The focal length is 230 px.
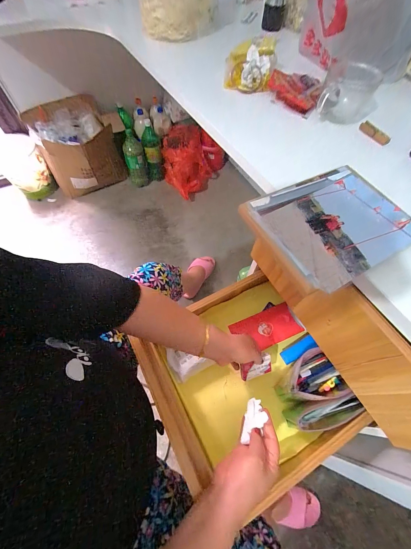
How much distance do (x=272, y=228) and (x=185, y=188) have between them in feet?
3.820

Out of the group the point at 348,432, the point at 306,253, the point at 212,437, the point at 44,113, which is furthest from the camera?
the point at 44,113

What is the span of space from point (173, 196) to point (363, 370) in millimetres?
1265

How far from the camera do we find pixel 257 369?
0.482 metres

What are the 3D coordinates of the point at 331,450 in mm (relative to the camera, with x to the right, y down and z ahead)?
(209, 292, 388)

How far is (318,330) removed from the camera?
0.415 meters

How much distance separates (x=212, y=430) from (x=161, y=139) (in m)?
1.291

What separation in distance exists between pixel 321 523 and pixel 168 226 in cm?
133.8

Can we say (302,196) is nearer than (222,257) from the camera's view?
Yes

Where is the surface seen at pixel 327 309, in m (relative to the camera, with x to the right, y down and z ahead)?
(0.191, 0.054, 0.365)

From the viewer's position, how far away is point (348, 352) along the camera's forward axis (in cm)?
36.9

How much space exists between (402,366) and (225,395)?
1.131 ft

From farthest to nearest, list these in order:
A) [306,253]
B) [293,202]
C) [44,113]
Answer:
[44,113]
[293,202]
[306,253]

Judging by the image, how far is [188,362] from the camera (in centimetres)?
50.0

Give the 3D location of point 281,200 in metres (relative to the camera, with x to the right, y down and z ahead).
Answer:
(0.107, -0.105, 0.329)

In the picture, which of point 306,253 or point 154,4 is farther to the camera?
point 154,4

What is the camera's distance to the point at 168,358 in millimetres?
522

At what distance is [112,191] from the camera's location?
1327 millimetres

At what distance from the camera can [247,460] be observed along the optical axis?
32.3 centimetres

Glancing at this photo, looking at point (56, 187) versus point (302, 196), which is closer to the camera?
point (302, 196)

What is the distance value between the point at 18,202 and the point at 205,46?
1.230m

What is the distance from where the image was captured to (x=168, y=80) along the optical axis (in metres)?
0.871

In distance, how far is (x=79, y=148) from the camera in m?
1.066
